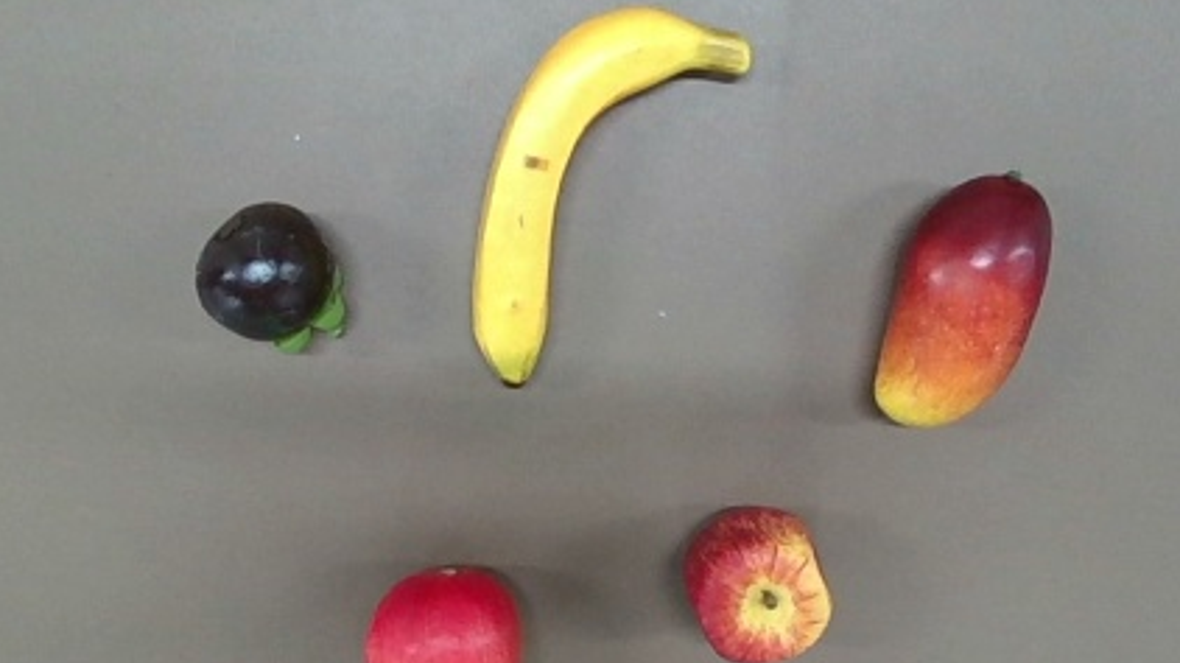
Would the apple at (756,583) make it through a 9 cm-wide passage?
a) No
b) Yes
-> b
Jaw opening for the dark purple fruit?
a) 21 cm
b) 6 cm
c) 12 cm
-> b
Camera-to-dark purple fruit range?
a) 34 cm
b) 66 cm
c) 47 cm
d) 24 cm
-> c
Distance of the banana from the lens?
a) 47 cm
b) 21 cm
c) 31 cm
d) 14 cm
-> a
